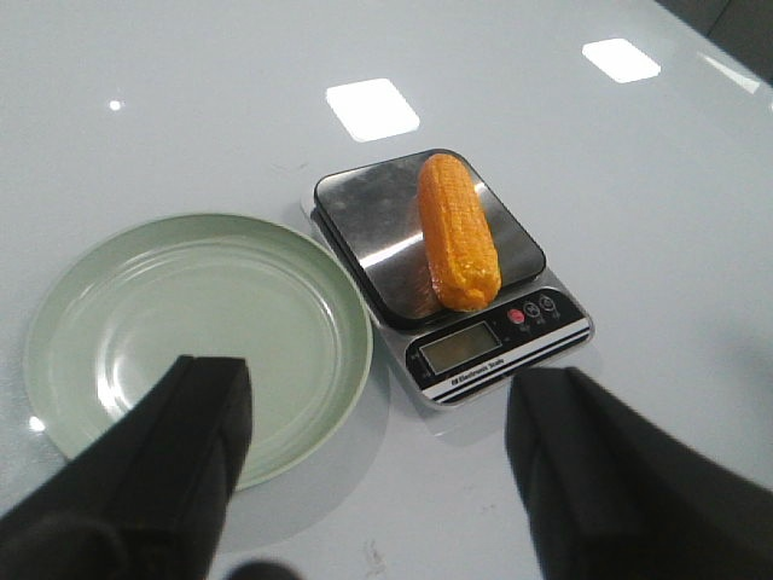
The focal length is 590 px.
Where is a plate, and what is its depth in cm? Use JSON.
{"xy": [210, 284], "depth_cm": 40.2}
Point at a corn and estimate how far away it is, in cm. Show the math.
Location: (463, 259)
Opposite edges: (424, 238), (487, 225)
Size in pixels = sqrt((487 - 424)**2 + (238 - 225)**2) = 64 px
Actual size ~ 4.2 cm
Depth = focal length * actual size / size in pixels = 590 * 4.2 / 64 = 38.7 cm
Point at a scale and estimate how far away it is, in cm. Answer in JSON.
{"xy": [454, 357], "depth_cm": 38.3}
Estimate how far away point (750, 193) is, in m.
0.592
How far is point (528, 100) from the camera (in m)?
0.630
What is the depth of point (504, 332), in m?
0.401
